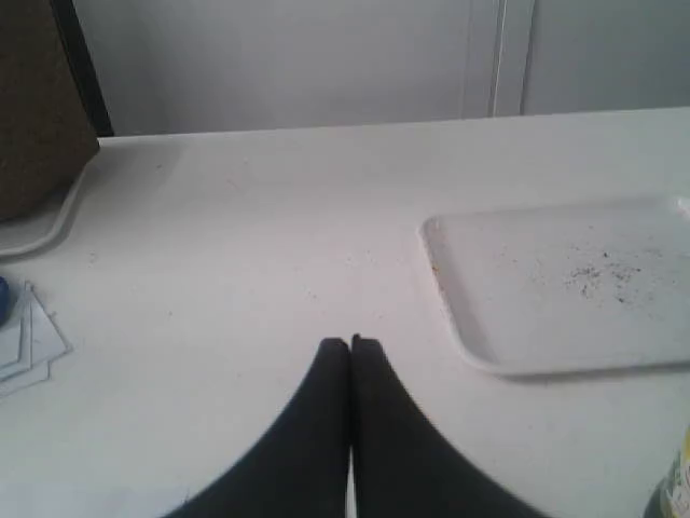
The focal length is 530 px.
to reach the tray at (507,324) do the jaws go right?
yes
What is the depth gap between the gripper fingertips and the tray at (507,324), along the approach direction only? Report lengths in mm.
228 millimetres
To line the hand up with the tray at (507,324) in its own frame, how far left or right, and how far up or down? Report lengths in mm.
114 millimetres to the right / 118 millimetres down
